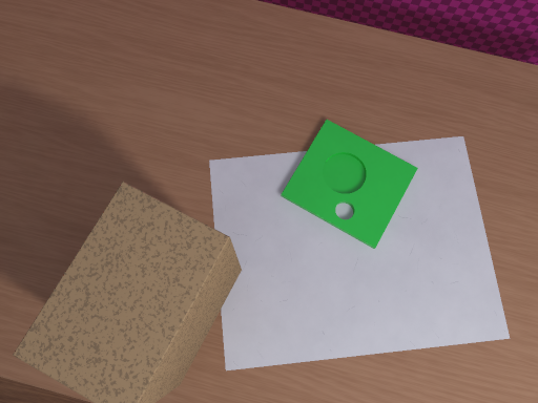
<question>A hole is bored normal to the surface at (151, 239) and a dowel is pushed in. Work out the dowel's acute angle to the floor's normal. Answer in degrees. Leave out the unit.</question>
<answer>0</answer>
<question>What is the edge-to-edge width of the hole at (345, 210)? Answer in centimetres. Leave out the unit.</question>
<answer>2.3</answer>
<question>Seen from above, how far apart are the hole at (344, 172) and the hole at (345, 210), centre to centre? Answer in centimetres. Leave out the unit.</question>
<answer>4.9</answer>
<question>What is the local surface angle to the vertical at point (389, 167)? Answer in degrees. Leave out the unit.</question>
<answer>90</answer>
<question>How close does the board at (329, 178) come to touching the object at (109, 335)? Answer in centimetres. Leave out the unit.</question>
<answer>10.3</answer>
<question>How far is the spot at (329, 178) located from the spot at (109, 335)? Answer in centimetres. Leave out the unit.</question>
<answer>34.3</answer>
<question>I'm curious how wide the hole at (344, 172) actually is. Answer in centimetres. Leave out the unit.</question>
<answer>5.5</answer>
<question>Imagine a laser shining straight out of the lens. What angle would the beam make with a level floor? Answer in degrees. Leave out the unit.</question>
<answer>75</answer>
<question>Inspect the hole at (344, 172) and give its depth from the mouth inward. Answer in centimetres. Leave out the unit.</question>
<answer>0.7</answer>
